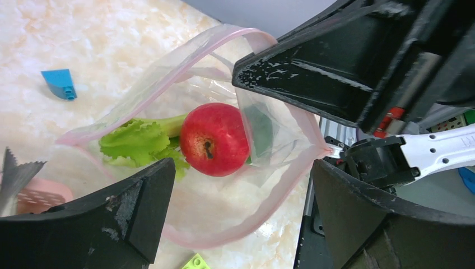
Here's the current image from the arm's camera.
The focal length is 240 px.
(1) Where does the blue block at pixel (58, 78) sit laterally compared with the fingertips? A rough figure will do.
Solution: left: 25 cm
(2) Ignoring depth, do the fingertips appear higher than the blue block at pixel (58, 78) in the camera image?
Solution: no
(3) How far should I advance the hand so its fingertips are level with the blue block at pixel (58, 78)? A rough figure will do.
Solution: 19 cm
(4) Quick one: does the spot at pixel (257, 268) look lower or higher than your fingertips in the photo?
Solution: lower
